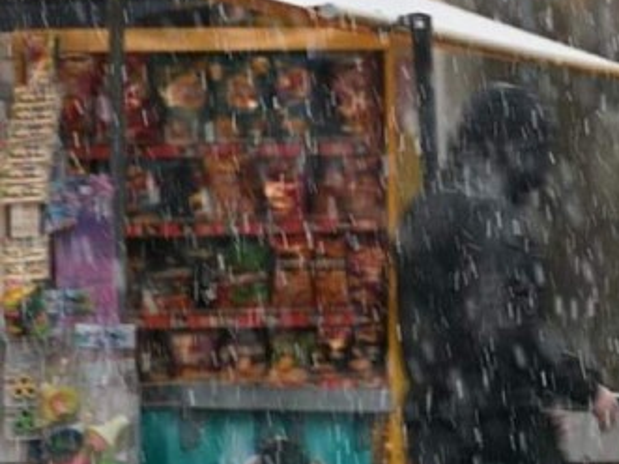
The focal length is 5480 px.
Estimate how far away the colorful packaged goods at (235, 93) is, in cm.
1903.1
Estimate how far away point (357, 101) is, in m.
18.937
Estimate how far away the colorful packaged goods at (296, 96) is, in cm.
1898.4
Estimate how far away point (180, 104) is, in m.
19.062
